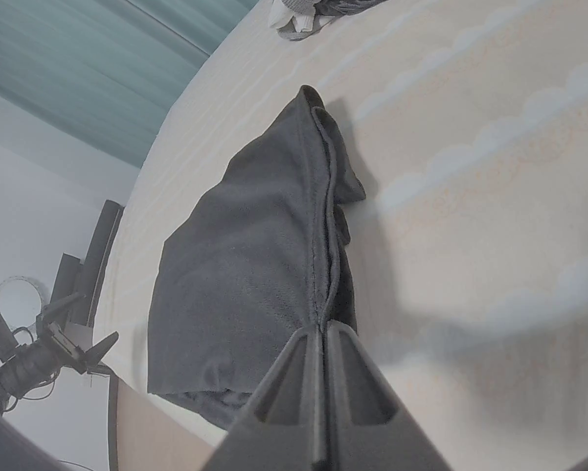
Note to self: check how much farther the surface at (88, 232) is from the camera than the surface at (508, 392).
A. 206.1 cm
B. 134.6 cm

A

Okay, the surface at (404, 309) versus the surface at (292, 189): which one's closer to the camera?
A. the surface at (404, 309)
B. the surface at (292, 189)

A

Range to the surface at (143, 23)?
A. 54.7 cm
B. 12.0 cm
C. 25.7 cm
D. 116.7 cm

D

